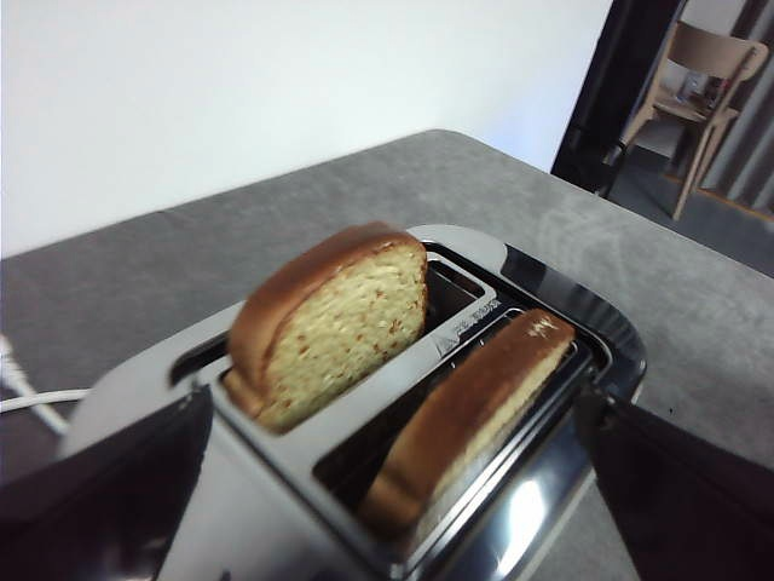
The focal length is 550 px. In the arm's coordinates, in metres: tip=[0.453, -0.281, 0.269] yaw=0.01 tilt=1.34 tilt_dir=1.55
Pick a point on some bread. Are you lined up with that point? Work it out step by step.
Bread: at (328, 324)
Going straight down, the gripper lands at: (367, 546)
Offset right in the picture ≈ -0.021 m
Offset up in the picture ≈ 0.076 m
Picture right, in the arm's axes = (cos(yaw), sin(yaw)) = (cos(0.01), sin(0.01)) = (1.000, 0.010)
Picture up, in the arm's axes = (-sin(yaw), cos(yaw)) = (-0.010, 1.000)
Move = offset right · picture right + offset up · picture up = -0.021 · (1.000, 0.010) + 0.076 · (-0.010, 1.000) = (-0.022, 0.076) m
New position = tip + move = (0.453, -0.281) + (-0.022, 0.076) = (0.431, -0.205) m
Distance to move = √((-0.022)² + 0.076²) = 0.079 m
Lined up (within 0.02 m)? 0.079 ≥ 0.02, so no
